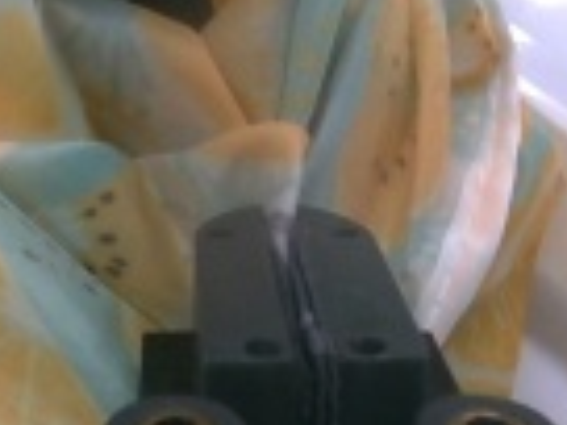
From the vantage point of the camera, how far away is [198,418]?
0.225 ft

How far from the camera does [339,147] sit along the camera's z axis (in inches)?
4.79

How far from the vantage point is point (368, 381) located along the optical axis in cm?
7.8

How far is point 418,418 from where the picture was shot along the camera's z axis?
0.236 ft

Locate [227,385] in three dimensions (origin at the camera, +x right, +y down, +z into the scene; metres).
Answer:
(-0.005, 0.015, 0.077)

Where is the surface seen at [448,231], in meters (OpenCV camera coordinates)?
(0.021, 0.002, 0.118)

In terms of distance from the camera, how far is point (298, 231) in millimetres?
99

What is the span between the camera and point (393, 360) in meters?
0.078

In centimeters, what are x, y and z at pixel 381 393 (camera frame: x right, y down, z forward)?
(0.8, 1.5, 7.8)

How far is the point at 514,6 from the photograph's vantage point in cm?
24.8

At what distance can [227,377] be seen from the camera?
77mm

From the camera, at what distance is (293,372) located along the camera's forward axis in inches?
3.05
